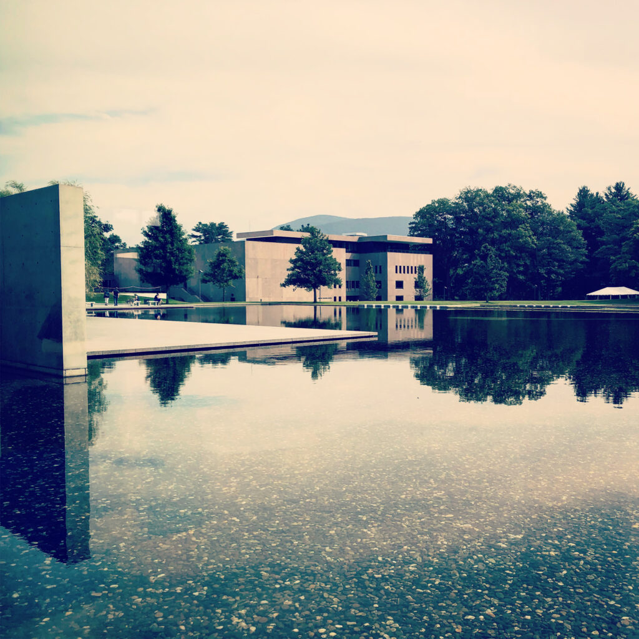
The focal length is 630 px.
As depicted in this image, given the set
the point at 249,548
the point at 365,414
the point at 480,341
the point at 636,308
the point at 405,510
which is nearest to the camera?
the point at 249,548

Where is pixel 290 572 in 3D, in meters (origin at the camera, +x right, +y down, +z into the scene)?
(-0.21, 1.86, 4.61)

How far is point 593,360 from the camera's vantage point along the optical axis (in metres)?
17.9

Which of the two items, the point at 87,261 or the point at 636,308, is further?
the point at 636,308

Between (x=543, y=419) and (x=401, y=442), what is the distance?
2.87 meters

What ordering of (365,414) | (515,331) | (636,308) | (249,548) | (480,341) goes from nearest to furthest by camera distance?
(249,548), (365,414), (480,341), (515,331), (636,308)

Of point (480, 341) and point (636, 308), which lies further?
point (636, 308)

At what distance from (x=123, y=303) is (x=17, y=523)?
72.9m

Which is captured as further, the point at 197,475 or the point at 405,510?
the point at 197,475

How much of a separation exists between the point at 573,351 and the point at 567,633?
60.6 ft

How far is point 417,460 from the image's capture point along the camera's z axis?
24.8 feet

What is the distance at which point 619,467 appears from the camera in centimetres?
720

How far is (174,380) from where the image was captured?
1414 centimetres

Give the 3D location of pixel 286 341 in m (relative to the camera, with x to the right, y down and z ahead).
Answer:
(-1.23, 0.81, 23.48)

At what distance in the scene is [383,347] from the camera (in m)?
22.2

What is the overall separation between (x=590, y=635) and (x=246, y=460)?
453 centimetres

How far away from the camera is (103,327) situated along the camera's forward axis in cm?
3197

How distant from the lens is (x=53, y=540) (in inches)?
206

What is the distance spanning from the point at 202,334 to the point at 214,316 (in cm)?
2389

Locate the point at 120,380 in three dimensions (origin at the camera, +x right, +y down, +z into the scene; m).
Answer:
(-4.54, 1.40, 14.25)

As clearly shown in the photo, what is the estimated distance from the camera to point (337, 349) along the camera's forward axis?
21625mm

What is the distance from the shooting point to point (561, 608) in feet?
13.5

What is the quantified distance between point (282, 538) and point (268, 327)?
25.2 metres
